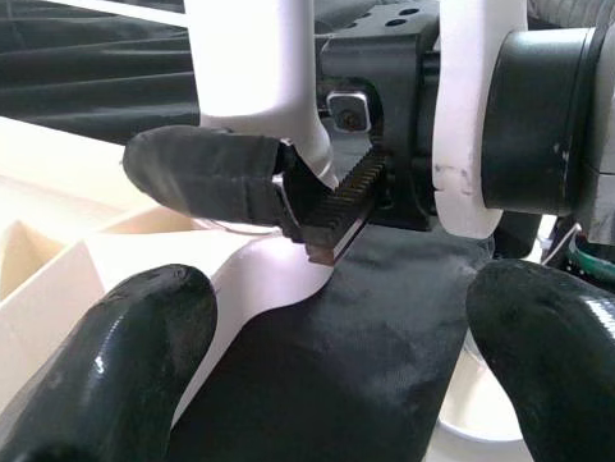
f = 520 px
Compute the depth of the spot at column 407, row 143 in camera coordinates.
Roughly 13.1 centimeters.
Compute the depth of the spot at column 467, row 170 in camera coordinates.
Roughly 12.1 centimeters.
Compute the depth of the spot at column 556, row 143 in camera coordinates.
Roughly 10.9 centimeters.
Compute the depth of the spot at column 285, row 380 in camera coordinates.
Roughly 20.6 centimeters.
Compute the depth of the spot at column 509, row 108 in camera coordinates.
Roughly 11.4 centimeters.
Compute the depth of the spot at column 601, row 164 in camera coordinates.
Roughly 11.3 centimeters.
